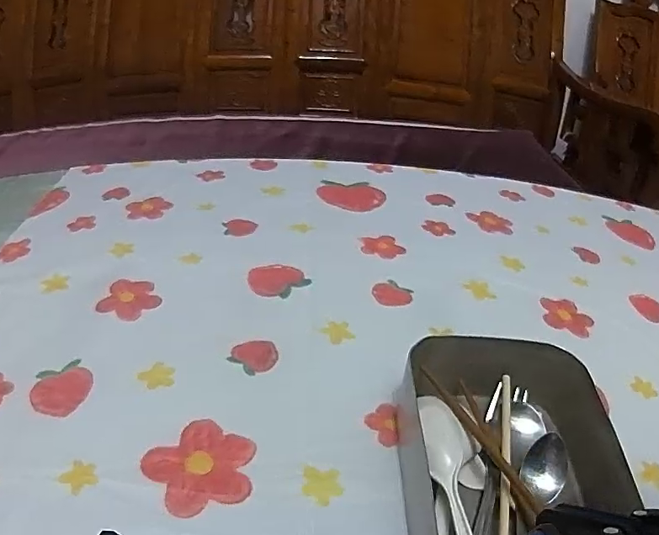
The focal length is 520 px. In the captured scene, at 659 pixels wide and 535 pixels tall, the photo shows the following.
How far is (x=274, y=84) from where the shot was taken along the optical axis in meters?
1.242

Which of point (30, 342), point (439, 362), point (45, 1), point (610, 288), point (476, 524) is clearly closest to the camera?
point (476, 524)

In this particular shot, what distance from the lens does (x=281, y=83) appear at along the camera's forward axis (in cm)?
124.3

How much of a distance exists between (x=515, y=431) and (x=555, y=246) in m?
0.326

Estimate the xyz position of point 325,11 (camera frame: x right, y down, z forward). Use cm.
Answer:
(-1.0, -65.2, 119.0)

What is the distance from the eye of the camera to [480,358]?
0.323 m

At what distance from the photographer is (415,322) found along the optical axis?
1.351 feet

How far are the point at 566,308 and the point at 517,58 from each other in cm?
101.6

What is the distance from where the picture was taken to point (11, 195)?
0.601 m

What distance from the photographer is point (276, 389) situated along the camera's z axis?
33.9cm

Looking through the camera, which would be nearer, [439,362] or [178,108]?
[439,362]

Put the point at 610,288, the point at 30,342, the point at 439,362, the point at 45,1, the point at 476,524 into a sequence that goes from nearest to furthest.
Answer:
the point at 476,524 → the point at 439,362 → the point at 30,342 → the point at 610,288 → the point at 45,1

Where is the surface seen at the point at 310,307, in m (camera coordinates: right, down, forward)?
(-0.015, 0.032, 0.417)

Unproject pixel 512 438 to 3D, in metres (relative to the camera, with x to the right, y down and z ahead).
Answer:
(0.112, 0.100, 0.287)

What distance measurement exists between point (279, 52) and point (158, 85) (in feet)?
1.015

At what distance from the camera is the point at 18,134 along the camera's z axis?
1179mm

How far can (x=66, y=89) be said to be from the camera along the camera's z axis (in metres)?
1.210

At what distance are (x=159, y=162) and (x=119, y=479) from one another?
0.492 m

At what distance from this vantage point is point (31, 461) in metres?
0.271

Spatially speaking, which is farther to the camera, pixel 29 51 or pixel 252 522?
pixel 29 51

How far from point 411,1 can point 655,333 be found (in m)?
1.056

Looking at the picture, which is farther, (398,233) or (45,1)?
(45,1)

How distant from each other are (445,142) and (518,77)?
338 mm
